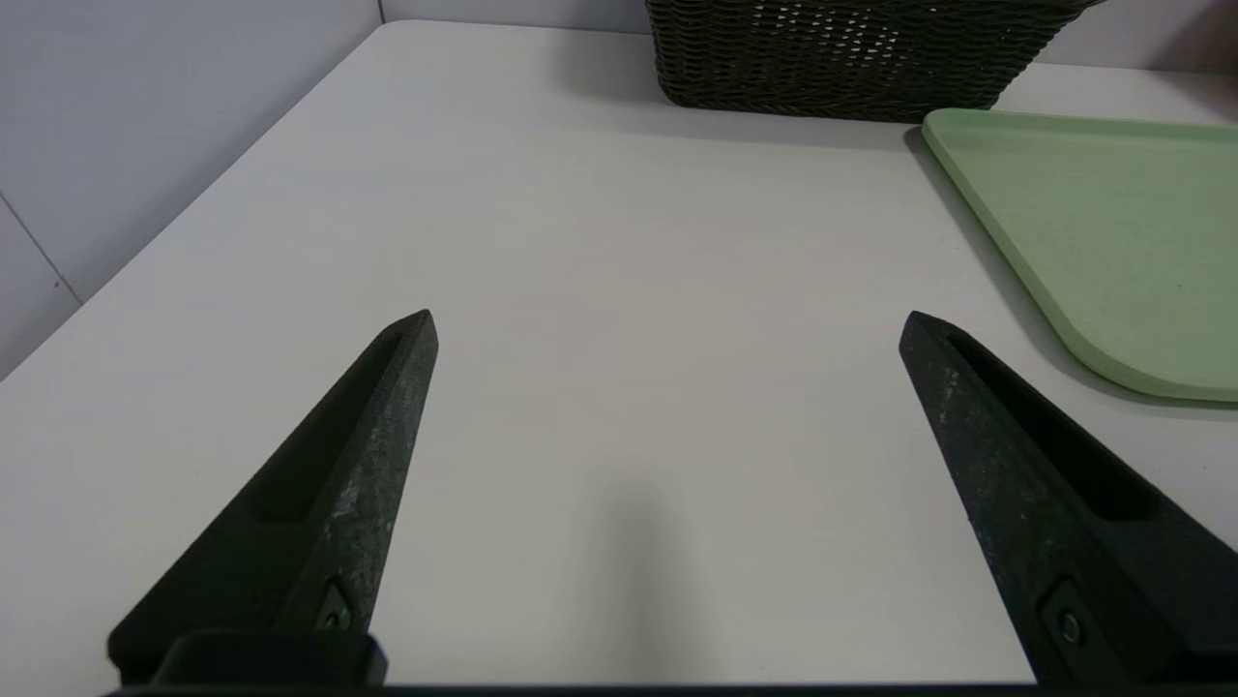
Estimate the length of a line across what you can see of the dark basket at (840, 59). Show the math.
Physical size ≈ 24.4 cm
Edges: (657, 60), (1031, 60)
Size in pixels = 1031 - 657 = 374 px
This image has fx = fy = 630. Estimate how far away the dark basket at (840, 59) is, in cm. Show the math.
Distance from the camera = focal length · physical size / size in pixels = 630 · 24.4 / 374 = 41.1 cm
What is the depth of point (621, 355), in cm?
25.9
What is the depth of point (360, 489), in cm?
8.3
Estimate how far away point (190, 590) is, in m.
0.064
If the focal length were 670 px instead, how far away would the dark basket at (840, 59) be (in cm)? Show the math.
Distance from the camera = focal length · physical size / size in pixels = 670 · 24.4 / 374 = 43.7 cm
